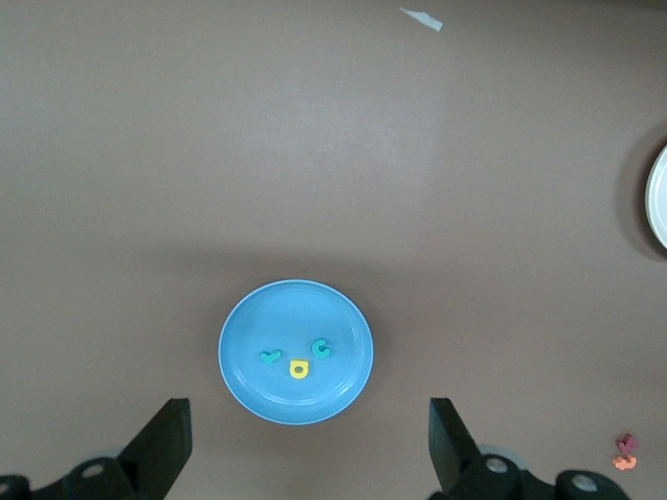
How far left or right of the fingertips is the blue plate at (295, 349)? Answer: 1.8 in left.
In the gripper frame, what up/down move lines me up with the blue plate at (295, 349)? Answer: 3.8 in down.
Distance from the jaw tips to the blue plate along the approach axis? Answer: 14.4 in.
